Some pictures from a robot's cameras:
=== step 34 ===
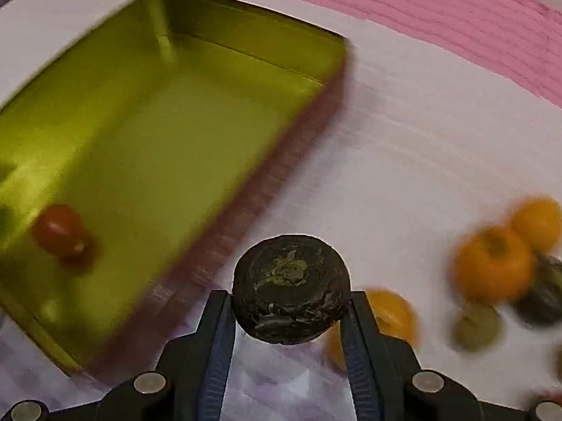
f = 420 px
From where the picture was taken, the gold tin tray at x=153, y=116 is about 278 mm away.
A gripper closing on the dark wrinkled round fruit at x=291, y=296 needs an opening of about 32 mm.
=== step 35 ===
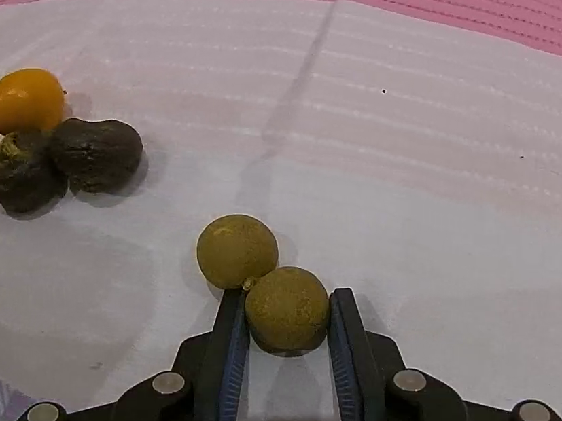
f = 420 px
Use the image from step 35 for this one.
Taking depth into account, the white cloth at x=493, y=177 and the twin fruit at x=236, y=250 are 110 mm apart.
